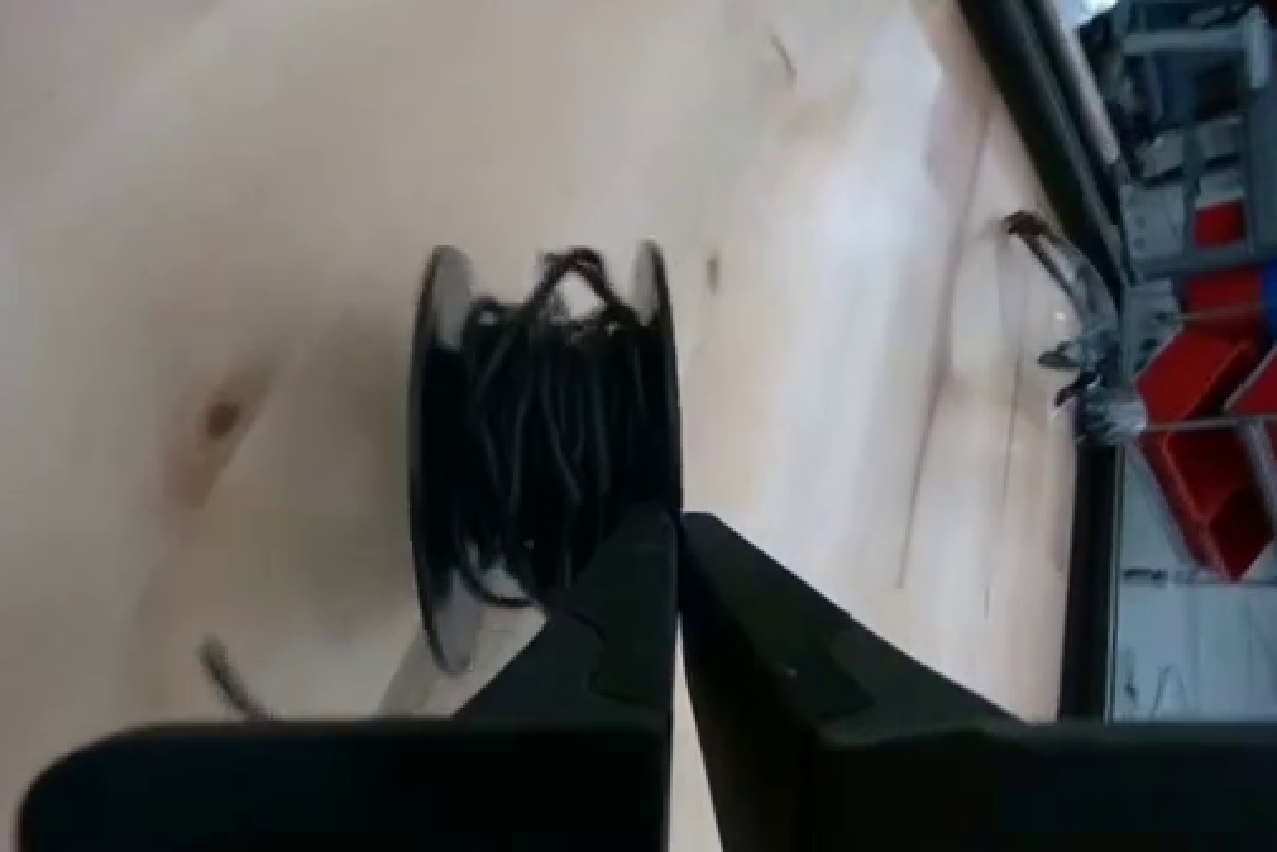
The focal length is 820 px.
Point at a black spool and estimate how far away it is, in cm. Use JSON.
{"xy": [433, 471], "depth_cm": 12.2}
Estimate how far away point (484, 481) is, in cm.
12.6
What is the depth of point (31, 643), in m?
0.109
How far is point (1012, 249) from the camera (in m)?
0.422
